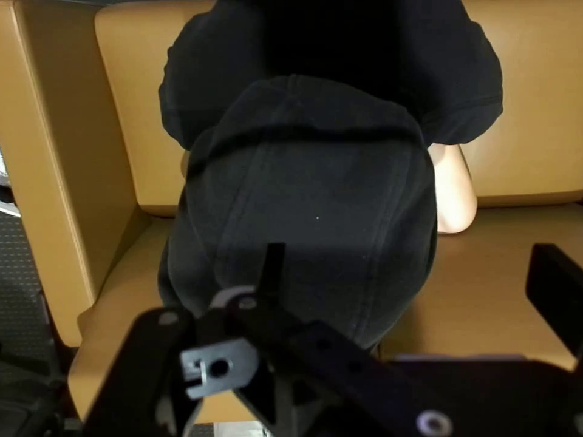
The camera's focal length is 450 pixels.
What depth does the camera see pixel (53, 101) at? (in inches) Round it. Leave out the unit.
33
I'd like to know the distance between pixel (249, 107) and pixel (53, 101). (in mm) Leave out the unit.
692
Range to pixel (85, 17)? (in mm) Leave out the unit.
948
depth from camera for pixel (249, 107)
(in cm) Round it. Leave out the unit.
30
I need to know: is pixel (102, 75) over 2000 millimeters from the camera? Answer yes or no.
No
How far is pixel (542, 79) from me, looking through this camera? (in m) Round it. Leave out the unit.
0.98
